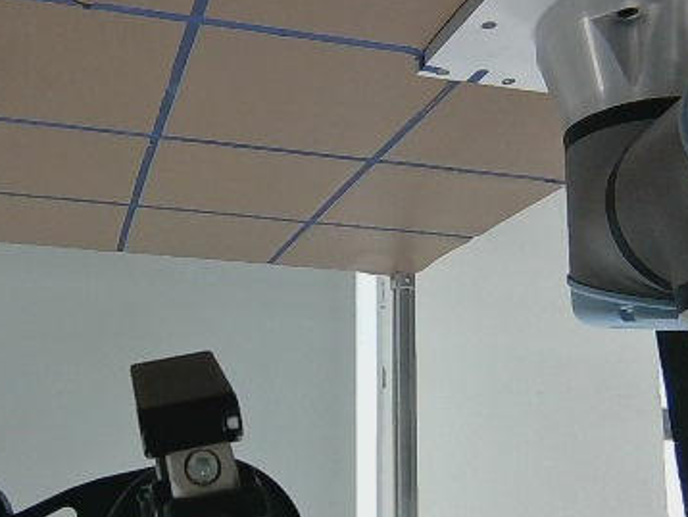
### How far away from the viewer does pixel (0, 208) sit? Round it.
1.13 metres.

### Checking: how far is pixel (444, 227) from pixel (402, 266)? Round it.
0.21 metres.

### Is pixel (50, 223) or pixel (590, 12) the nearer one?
Pixel (590, 12).

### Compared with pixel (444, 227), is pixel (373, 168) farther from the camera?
Nope.

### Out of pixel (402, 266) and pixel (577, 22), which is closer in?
Pixel (577, 22).

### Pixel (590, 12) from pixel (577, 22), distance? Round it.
0.01 metres.

